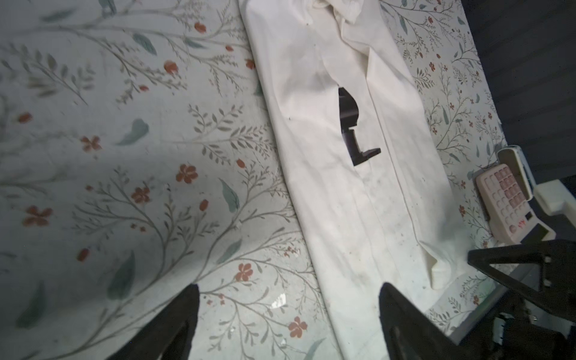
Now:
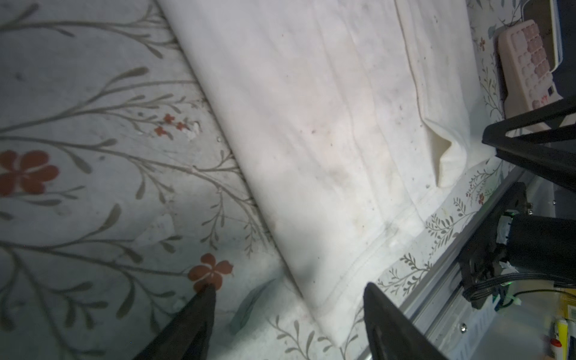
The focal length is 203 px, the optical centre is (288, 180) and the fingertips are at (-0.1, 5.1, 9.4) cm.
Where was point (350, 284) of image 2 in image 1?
[370, 350]
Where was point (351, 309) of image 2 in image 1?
out of view
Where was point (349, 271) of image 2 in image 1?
[369, 341]
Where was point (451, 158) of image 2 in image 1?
[440, 269]
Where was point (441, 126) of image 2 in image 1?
[430, 246]
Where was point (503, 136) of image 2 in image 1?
[480, 260]
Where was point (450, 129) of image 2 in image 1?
[438, 248]
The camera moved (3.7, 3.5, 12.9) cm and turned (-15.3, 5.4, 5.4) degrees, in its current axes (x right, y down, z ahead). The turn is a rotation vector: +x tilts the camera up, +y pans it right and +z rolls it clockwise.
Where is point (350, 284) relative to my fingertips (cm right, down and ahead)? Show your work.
In image 1: (370, 350)
Lens distortion: small, but non-square pixels can throw off triangulation
Depth by eye ≈ 13.2 cm
Right of the camera ≈ 4.1 cm
Down from the camera ≈ 6.4 cm
From the fingertips = (right, down, depth) - fingertips = (4.1, 6.4, 13.2) - (-0.1, 5.1, 9.4) = (4.2, 1.3, 3.8) cm
Is that point where the fingertips would close? no
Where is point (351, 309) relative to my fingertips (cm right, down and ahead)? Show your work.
In image 1: out of view, so can't triangulate
Depth by eye ≈ 13.2 cm
Right of the camera ≈ 4.1 cm
Down from the camera ≈ 7.9 cm
From the fingertips = (right, down, depth) - fingertips = (4.1, 7.9, 13.2) - (-0.1, 5.1, 9.4) = (4.2, 2.8, 3.8) cm
Is that point where the fingertips would close? no
